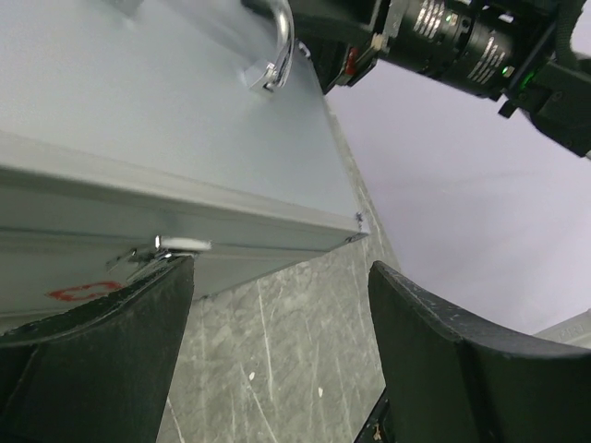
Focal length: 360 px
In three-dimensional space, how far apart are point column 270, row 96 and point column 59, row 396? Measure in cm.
Around 16.5 cm, point to point.
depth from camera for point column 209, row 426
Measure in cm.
27.0 cm or so.
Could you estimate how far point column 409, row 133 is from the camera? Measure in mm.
Maybe 753 mm.
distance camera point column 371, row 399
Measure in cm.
Somewhere near 47.1 cm.
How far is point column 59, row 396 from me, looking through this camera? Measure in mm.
Approximately 66 mm.
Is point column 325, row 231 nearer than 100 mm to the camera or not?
no
